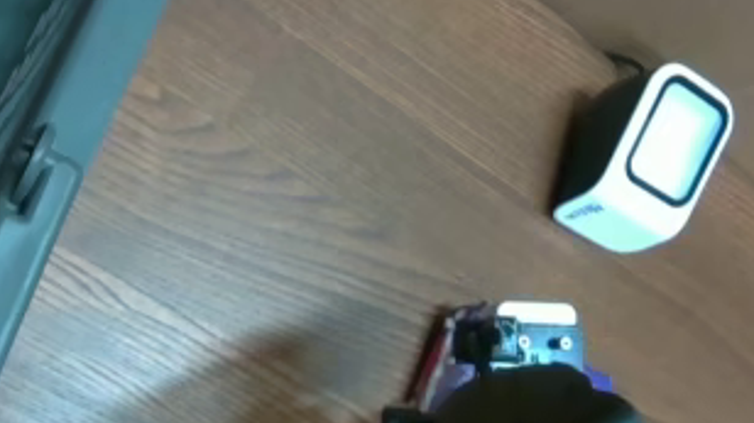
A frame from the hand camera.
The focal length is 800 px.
Planning a pinch grasp: is the white barcode scanner @ x=654, y=128 narrower than the 8 cm finger gap? Reply YES or NO.
NO.
Please tell me the depth of the white barcode scanner @ x=654, y=128 as seen from the camera. Use centimetres.
57.4
